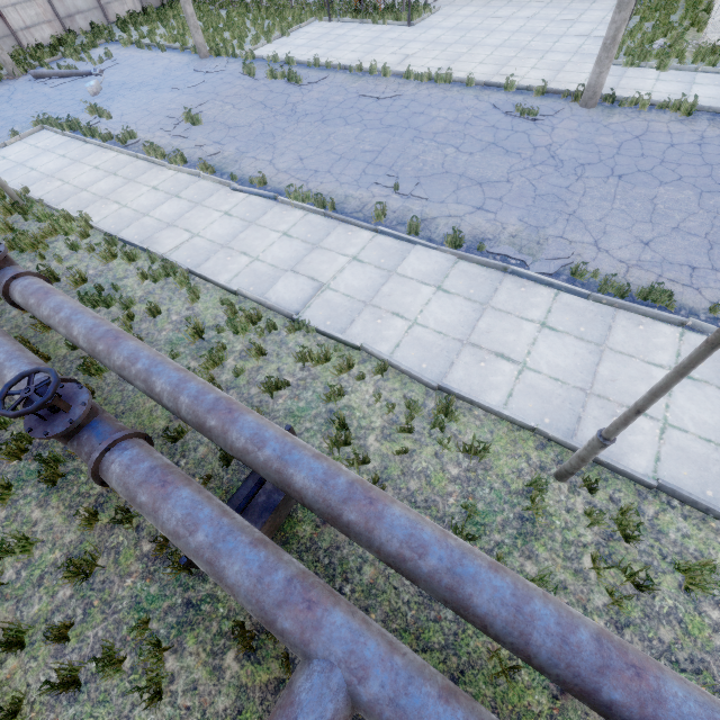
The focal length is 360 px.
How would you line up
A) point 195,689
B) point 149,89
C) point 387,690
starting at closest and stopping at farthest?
1. point 387,690
2. point 195,689
3. point 149,89

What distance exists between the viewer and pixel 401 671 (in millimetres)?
2881

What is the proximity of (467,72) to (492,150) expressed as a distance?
6.10m

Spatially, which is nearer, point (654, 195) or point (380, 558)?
point (380, 558)

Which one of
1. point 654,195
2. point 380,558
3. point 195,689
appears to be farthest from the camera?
point 654,195

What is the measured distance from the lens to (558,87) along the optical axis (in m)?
12.1

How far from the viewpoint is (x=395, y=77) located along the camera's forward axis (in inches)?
548

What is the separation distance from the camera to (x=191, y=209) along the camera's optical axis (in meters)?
9.57

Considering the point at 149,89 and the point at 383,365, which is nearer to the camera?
the point at 383,365

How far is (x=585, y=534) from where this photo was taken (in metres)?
4.42

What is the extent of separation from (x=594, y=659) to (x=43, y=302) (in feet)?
27.3

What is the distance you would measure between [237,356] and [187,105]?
1312 cm

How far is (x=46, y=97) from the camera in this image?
16.2 m

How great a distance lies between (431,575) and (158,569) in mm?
3573

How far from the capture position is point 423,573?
10.8 ft

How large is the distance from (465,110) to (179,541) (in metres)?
13.8

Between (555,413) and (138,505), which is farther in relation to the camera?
(555,413)

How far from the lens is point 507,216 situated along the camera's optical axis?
8.23 metres

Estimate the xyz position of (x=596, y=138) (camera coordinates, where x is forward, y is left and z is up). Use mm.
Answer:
(9898, -6511, 6078)

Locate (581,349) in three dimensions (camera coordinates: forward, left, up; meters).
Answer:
(5.98, -3.67, 0.18)

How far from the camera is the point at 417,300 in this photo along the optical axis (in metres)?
6.94

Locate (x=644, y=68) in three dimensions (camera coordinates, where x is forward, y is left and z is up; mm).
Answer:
(12391, -9777, 10048)

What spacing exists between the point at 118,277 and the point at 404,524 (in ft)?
27.2
